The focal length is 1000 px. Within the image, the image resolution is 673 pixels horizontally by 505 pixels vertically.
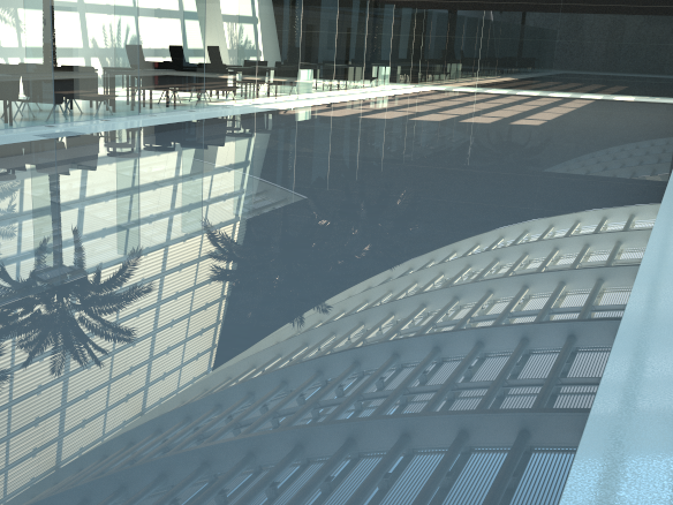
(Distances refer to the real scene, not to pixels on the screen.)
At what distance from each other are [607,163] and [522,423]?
11575 millimetres

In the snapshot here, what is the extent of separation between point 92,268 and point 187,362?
221 centimetres

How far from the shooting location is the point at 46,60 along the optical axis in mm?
16654

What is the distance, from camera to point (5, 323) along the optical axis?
546 cm

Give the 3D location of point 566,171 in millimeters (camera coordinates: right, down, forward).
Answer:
(3062, -1044, 14086)

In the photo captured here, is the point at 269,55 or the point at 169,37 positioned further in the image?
the point at 269,55

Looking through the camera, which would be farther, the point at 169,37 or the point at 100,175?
the point at 169,37

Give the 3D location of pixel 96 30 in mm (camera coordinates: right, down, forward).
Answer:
(-4188, -3808, 17990)

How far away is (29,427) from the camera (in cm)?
399

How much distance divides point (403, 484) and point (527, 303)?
3.10 meters

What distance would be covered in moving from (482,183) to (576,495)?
29.2 feet

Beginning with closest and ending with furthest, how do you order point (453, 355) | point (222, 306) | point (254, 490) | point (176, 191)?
point (254, 490), point (453, 355), point (222, 306), point (176, 191)

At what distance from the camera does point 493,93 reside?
36076 mm

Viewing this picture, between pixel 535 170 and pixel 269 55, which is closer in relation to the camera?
pixel 535 170

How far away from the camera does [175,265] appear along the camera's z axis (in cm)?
712

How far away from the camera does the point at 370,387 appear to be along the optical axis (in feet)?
15.6

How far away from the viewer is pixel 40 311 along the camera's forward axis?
5729 millimetres

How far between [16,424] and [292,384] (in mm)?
1323

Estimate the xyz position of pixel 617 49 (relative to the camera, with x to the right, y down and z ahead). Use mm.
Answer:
(9570, -6820, 36925)

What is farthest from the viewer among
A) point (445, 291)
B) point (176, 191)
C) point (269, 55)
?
point (269, 55)

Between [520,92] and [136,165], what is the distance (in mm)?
26707

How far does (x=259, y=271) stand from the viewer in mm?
7083

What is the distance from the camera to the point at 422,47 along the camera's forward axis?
39.1 m
